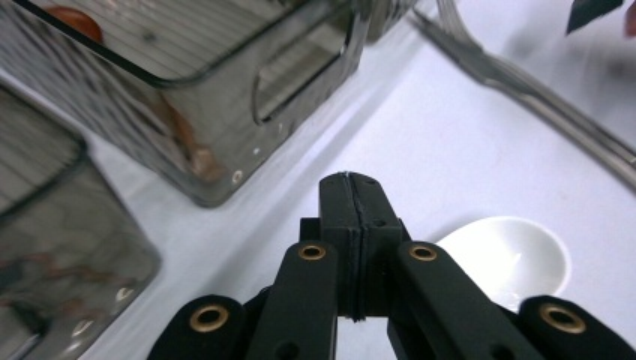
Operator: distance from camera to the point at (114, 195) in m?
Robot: 0.096 metres.
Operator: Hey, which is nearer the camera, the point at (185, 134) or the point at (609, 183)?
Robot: The point at (185, 134).
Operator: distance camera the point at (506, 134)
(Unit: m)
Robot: 0.216 metres.
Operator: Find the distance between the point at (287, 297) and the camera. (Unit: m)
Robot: 0.057 metres.
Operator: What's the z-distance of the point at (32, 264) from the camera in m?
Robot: 0.080 metres.
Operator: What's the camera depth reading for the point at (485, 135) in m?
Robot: 0.213 metres.
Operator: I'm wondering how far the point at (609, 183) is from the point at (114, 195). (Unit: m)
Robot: 0.265 metres.
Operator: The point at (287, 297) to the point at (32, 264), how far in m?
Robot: 0.069 metres.
